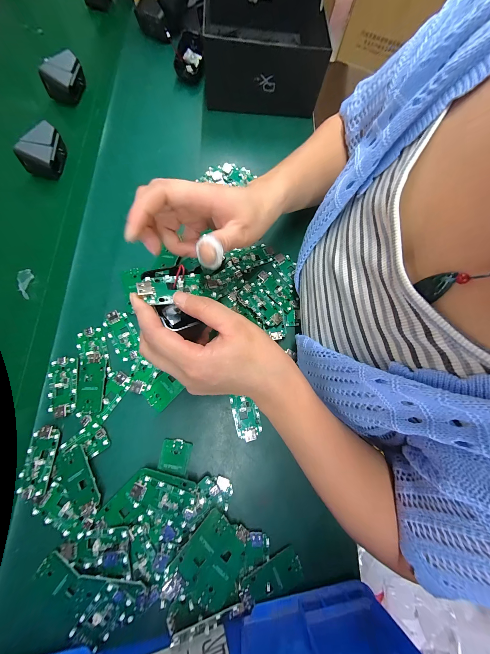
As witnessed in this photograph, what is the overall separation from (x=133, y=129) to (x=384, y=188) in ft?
1.366

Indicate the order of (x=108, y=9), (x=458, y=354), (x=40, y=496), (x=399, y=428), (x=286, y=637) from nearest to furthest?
(x=458, y=354) → (x=399, y=428) → (x=286, y=637) → (x=40, y=496) → (x=108, y=9)

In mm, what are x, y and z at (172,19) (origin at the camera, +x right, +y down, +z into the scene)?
(-132, -562, 433)

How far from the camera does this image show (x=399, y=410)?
0.169 metres

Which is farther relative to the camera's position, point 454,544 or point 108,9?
point 108,9

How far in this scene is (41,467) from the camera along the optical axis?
23.9cm

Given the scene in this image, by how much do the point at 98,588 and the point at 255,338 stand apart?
267mm

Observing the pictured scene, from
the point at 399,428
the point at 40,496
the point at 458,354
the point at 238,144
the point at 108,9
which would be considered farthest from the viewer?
the point at 108,9

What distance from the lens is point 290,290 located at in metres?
0.325

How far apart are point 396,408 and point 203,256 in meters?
0.180

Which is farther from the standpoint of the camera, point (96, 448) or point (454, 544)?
point (96, 448)

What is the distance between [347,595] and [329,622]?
0.030 metres

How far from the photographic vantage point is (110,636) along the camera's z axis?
21.0 cm

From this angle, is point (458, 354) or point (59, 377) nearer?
point (458, 354)

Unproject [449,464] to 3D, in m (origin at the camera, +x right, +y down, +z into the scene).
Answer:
(0.123, 0.082, 0.142)

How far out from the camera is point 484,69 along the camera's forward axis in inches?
5.31

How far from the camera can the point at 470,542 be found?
14.1cm

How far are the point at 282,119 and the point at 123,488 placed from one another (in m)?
0.592

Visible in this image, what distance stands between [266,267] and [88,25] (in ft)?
2.248

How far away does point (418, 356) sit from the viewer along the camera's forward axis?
0.156 meters

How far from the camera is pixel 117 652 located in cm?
20.7

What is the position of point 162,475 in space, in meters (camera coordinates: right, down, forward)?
(-0.085, 0.153, 0.243)

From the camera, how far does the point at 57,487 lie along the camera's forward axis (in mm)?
240
